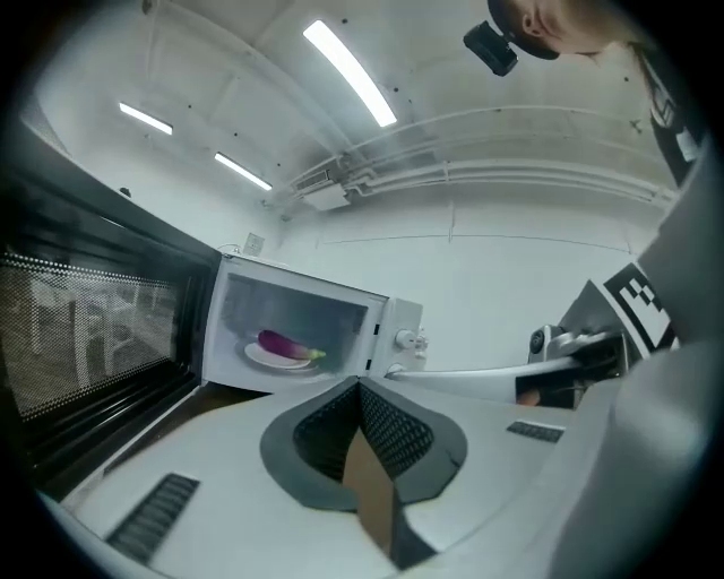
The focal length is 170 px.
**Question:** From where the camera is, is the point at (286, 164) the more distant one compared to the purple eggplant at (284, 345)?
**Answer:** Yes

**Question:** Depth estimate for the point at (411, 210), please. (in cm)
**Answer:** 246.8 centimeters

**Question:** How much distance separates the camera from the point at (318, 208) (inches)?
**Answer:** 133.2 inches

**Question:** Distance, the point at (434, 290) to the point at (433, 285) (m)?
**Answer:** 0.061 meters

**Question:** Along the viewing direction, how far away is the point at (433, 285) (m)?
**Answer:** 2.024 meters

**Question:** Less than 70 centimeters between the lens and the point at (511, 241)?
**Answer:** No

